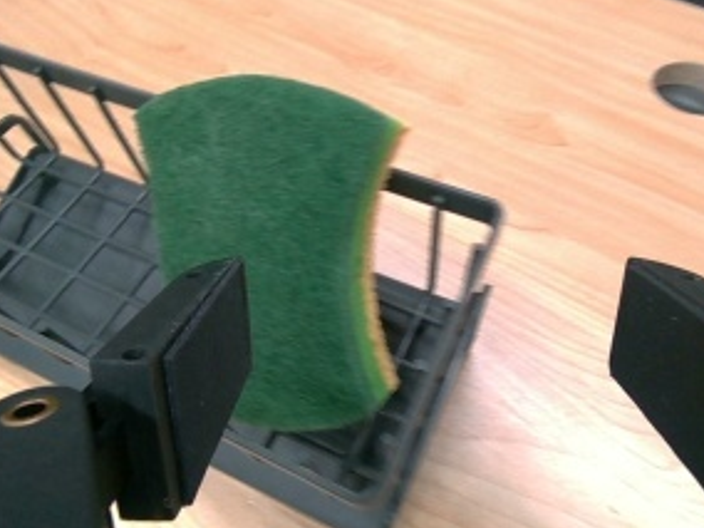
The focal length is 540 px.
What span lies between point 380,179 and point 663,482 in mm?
168

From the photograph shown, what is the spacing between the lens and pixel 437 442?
218mm

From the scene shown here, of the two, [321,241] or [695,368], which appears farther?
[321,241]

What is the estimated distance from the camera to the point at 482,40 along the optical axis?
0.360 m

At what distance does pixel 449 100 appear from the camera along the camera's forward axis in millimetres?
331

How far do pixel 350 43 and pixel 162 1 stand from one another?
151 mm

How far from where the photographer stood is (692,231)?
26.5cm

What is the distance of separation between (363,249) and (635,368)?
7.5 centimetres

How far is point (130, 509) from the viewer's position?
0.239ft

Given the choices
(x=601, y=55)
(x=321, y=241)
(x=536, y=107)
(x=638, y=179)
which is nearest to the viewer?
(x=321, y=241)

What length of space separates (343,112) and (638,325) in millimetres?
88

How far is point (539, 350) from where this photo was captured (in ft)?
0.775

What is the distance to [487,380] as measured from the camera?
0.756 ft

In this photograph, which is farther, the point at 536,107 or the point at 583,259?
the point at 536,107

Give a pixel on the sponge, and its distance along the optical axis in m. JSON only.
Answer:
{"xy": [273, 251], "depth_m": 0.149}

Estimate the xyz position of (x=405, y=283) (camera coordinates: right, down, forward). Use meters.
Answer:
(0.026, 0.010, 0.255)

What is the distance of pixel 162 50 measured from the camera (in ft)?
1.231

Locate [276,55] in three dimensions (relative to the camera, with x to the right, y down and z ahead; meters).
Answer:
(-0.049, -0.139, 0.364)
